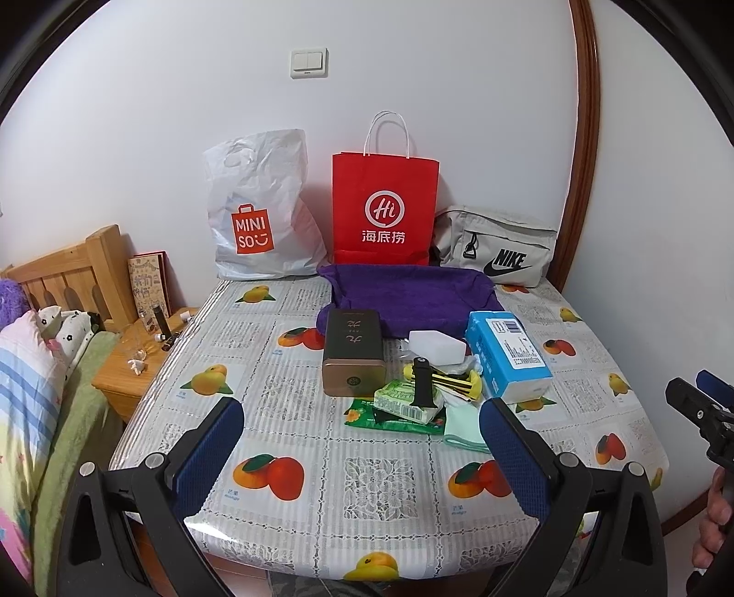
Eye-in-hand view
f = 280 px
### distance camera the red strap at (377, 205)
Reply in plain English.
I can't see the red strap here.

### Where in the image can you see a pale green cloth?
(464, 427)

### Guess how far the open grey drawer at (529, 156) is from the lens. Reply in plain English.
This photo doesn't show any open grey drawer.

